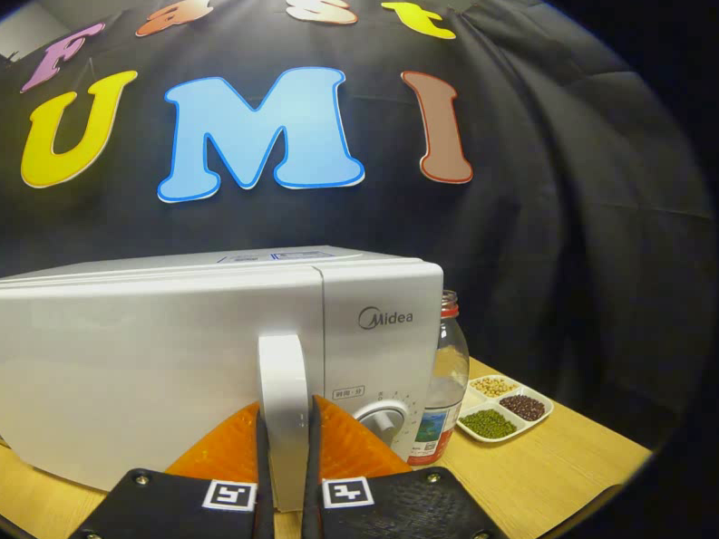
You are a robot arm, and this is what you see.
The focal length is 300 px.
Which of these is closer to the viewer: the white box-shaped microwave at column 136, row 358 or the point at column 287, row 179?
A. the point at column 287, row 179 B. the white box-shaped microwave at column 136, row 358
B
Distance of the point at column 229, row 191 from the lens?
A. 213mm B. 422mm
B
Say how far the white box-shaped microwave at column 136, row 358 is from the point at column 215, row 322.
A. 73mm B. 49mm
B
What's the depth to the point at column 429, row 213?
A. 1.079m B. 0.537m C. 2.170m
B
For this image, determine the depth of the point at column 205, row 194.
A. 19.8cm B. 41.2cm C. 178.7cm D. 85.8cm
B
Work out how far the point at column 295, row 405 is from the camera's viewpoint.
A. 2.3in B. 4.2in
B
